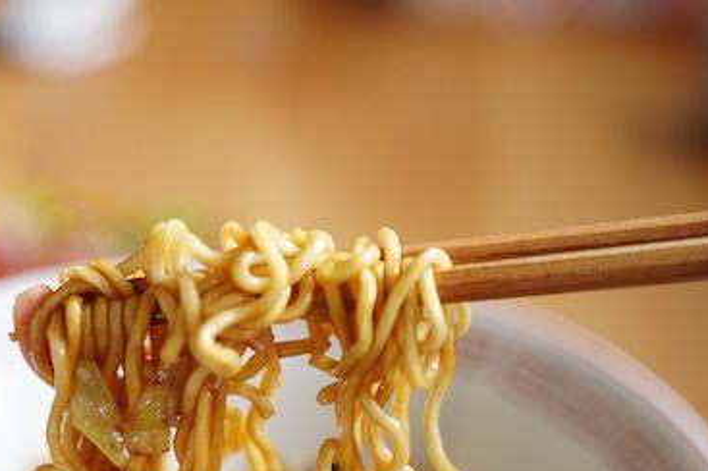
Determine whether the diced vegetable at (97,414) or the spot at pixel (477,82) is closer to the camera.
Of the diced vegetable at (97,414) and the spot at pixel (477,82), nearest the camera position is the diced vegetable at (97,414).

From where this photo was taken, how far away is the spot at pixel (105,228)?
The spot at pixel (105,228) is at a depth of 50.4 cm.

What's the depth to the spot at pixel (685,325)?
The depth of the spot at pixel (685,325) is 46.8 cm.

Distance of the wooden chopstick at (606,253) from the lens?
The distance from the camera to the wooden chopstick at (606,253) is 28.0 cm.

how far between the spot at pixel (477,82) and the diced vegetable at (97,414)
Going straight from the spot at pixel (477,82) to the diced vegetable at (97,414) covers 36.4 cm.

